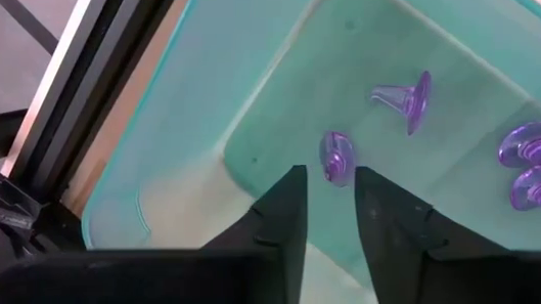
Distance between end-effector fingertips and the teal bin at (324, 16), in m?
approx. 0.063 m
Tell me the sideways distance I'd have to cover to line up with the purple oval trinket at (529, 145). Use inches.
right 2.9 in
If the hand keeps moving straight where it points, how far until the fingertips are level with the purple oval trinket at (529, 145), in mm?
approx. 14 mm
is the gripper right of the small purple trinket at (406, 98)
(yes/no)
no
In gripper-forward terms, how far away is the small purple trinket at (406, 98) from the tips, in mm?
approx. 27 mm
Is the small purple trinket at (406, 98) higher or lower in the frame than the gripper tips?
higher
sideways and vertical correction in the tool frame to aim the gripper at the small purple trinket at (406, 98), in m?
right 0.030 m, up 0.020 m
